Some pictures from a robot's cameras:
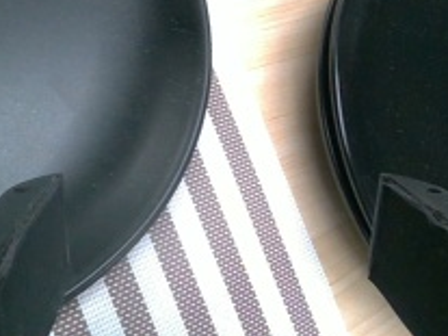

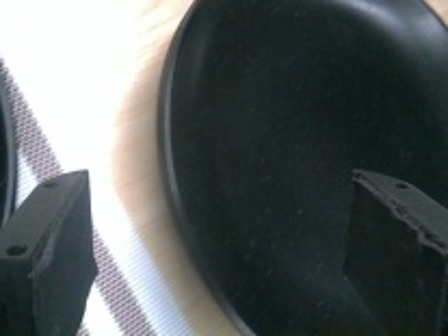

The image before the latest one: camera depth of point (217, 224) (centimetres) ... 19.4
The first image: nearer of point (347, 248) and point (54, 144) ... point (54, 144)
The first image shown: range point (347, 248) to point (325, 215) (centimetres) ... 1.9
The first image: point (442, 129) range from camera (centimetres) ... 25.7
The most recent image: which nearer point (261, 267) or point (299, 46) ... point (261, 267)
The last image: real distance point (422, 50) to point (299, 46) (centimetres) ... 8.0
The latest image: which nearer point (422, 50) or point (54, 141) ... point (54, 141)
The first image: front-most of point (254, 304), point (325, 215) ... point (254, 304)
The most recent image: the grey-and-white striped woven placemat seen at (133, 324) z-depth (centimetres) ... 18.5
